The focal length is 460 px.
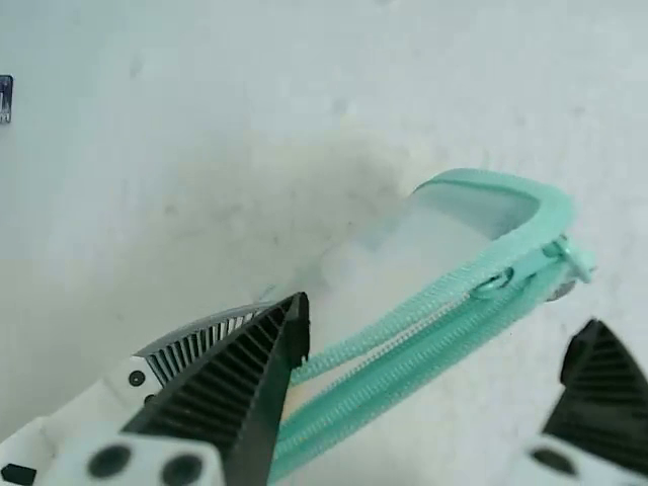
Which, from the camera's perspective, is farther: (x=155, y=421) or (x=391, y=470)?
(x=391, y=470)

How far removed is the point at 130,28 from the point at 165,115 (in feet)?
0.332

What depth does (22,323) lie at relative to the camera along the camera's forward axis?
0.376 meters

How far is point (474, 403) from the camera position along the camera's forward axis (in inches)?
11.67

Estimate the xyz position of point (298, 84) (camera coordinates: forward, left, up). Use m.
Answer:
(0.369, 0.031, 0.128)

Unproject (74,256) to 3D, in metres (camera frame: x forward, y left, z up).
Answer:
(0.379, 0.216, -0.011)

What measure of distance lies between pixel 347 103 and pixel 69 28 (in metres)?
0.289

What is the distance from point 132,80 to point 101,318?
0.680 ft

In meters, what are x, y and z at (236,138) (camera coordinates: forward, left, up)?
(0.370, 0.081, 0.085)

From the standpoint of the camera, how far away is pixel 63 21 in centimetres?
43.7

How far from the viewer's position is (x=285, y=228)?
1.134ft

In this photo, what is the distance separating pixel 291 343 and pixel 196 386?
0.109 ft

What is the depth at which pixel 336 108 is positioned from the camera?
357 millimetres

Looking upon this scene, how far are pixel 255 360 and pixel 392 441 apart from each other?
225 mm

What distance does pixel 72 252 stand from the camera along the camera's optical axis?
0.380 m

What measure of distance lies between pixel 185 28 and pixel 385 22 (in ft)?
0.578

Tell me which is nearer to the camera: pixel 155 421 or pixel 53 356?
pixel 155 421

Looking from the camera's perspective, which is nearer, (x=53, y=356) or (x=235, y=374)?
(x=235, y=374)

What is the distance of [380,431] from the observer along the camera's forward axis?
0.992 ft

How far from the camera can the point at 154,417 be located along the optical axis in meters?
0.087

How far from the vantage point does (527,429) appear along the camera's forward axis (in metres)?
0.289
